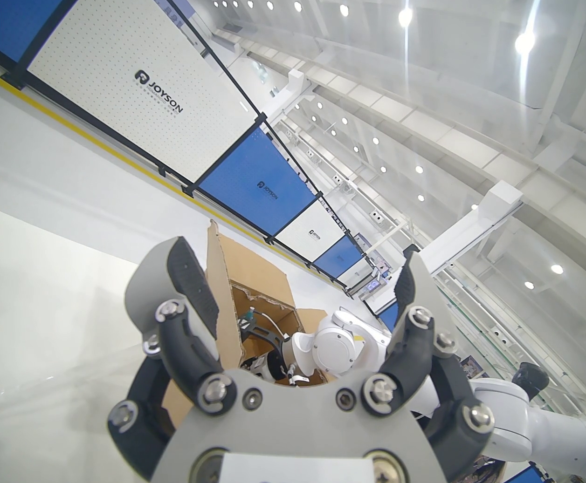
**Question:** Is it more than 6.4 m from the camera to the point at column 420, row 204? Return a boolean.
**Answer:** True

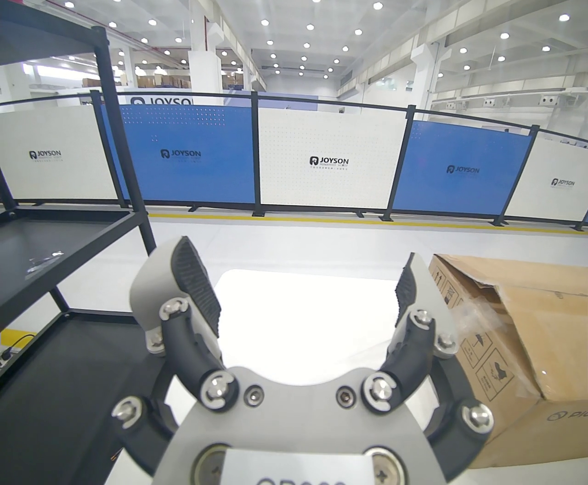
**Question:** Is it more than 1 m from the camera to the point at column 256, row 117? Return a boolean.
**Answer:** True

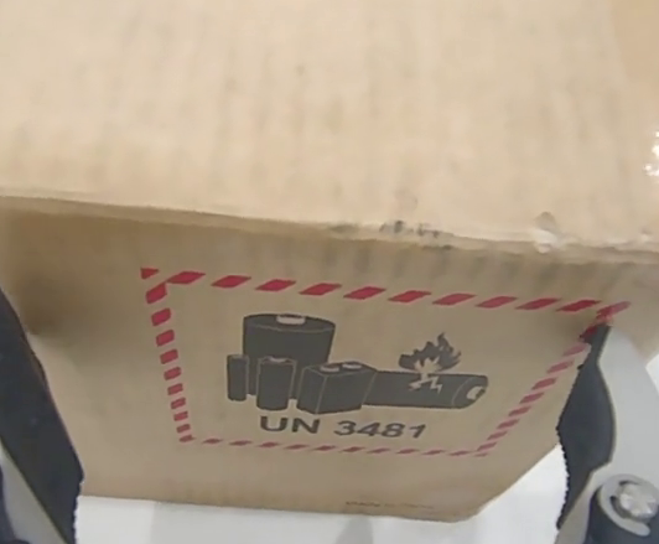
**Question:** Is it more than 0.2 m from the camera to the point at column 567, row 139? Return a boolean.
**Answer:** False

